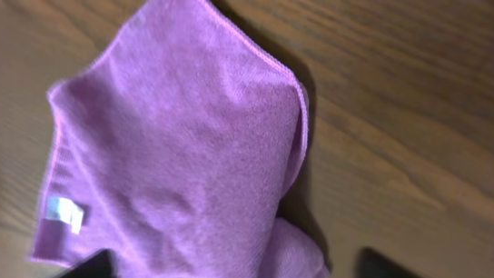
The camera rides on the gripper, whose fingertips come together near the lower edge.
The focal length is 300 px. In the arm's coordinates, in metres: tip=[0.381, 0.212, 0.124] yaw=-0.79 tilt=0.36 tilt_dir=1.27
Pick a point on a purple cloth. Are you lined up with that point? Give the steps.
Purple cloth: at (181, 114)
Spot straight below the gripper: (262, 191)
Error right in the image ≈ -0.064 m
Error up in the image ≈ 0.056 m
Image right, in the arm's axes = (cos(yaw), sin(yaw)) = (cos(-0.79), sin(-0.79)) = (0.704, -0.710)
Image up, in the arm's axes = (-sin(yaw), cos(yaw)) = (0.710, 0.704)
Move = error right × image right + error up × image up = -0.064 × (0.704, -0.710) + 0.056 × (0.710, 0.704) = (-0.005, 0.085) m
Target = tip + move = (0.381, 0.212) + (-0.005, 0.085) = (0.376, 0.297) m
Distance to move = √((-0.005)² + 0.085²) = 0.085 m
Lined up (within 0.02 m)? 0.085 ≥ 0.02, so no
